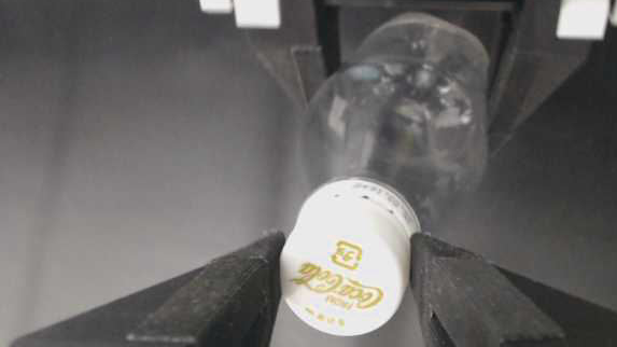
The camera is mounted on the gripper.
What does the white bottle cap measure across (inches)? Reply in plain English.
1.1 inches wide.
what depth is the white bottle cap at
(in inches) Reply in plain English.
Somewhere near 5.9 inches.
